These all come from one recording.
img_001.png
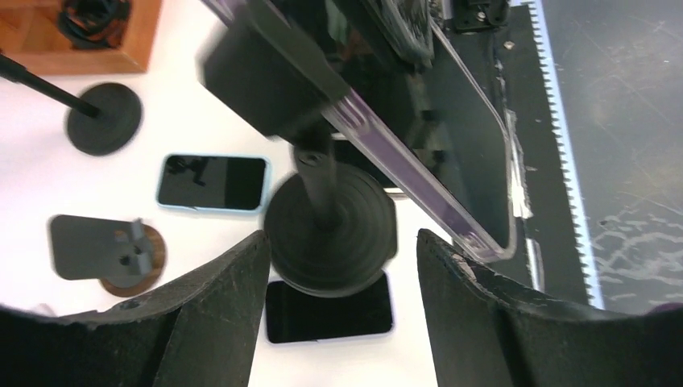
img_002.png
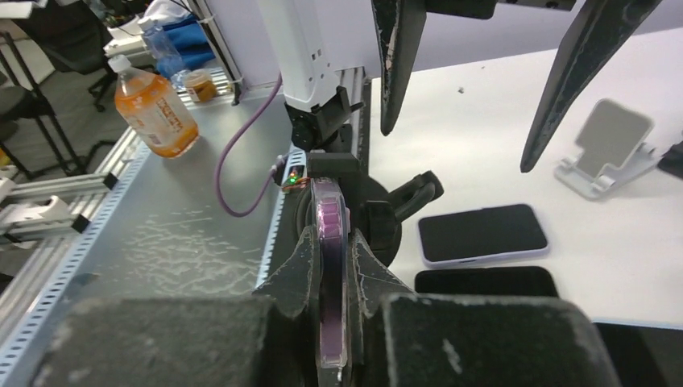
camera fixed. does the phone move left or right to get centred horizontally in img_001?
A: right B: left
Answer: A
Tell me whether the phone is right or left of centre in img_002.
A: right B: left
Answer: A
